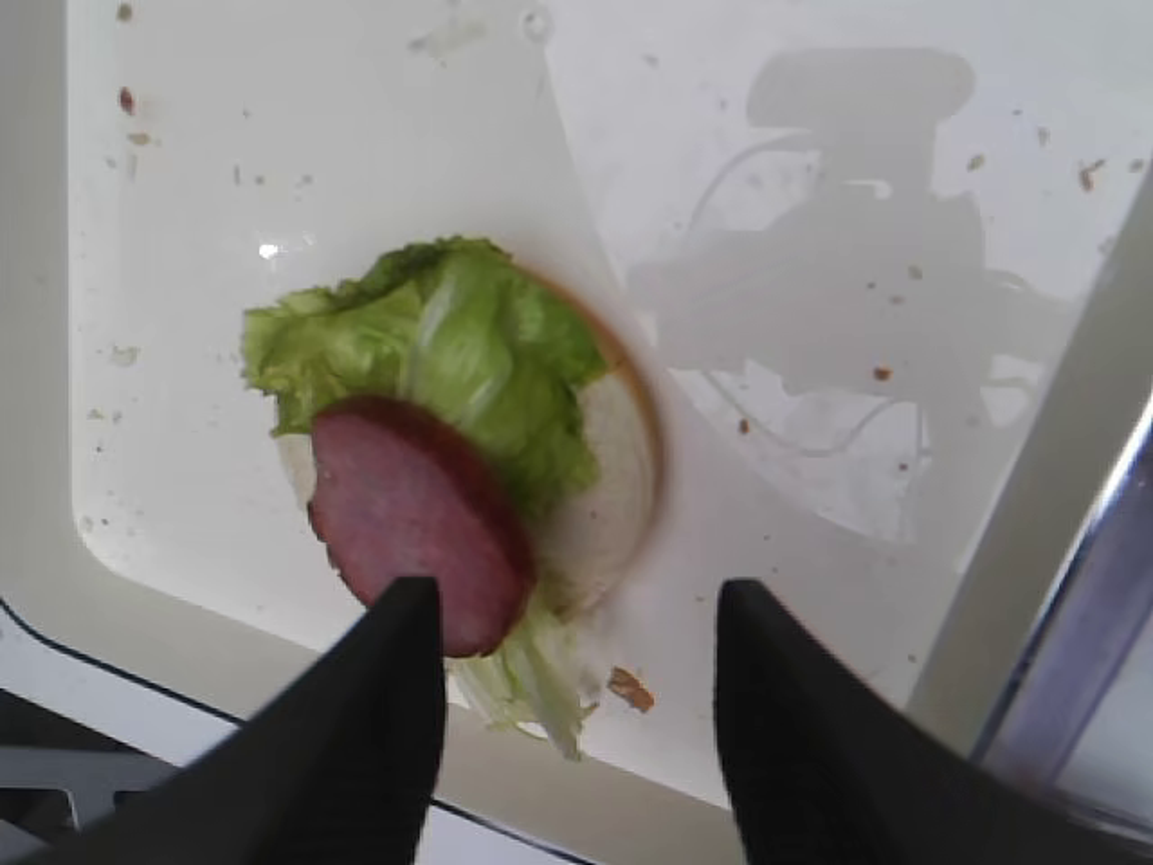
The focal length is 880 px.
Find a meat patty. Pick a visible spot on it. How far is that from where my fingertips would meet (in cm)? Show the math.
Where the fingertips would meet: at (580, 648), depth ≈ 11.9 cm
Meat patty: at (406, 503), depth ≈ 17.5 cm
Ahead = object depth − fingertip depth = 17.5 − 11.9 = 5.6 cm
Right of the fingertips ≈ -3.5 cm
Down from the fingertips ≈ -1.3 cm
Total distance = √(ahead² + right² + down²) = √(5.6² + (-3.5)² + (-1.3)²) = 6.7 cm
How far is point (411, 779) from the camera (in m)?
0.089
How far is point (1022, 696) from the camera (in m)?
0.195
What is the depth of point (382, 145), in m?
0.194
